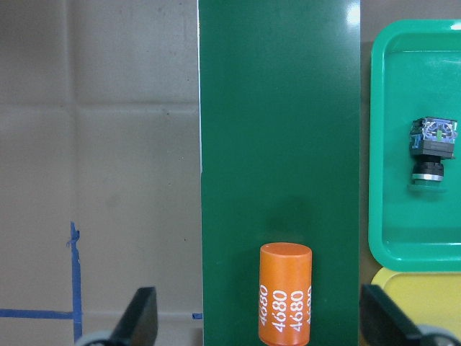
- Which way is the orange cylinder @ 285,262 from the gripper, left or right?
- Right
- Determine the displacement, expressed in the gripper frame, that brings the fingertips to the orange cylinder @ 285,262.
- Right by 31 mm / down by 24 mm / forward by 108 mm
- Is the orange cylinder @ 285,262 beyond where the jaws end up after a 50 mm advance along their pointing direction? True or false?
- True
